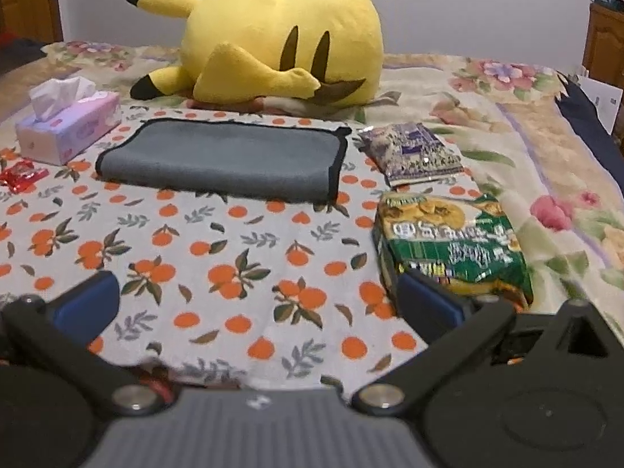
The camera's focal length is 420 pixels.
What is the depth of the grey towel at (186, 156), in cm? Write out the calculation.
Actual span: about 30.1 cm
Edges: (103, 152), (341, 165)
Span in the image = sqrt((341 - 103)^2 + (165 - 152)^2) = 238 px
Distance = focal length * actual span / span in the image = 420 * 30.1 / 238 = 53.1 cm
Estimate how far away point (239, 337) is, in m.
0.30
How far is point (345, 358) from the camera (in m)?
0.29
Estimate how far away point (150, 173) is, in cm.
49.2
